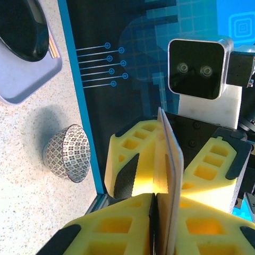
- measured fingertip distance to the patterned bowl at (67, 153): 0.384 m
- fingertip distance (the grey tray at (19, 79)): 0.375 m
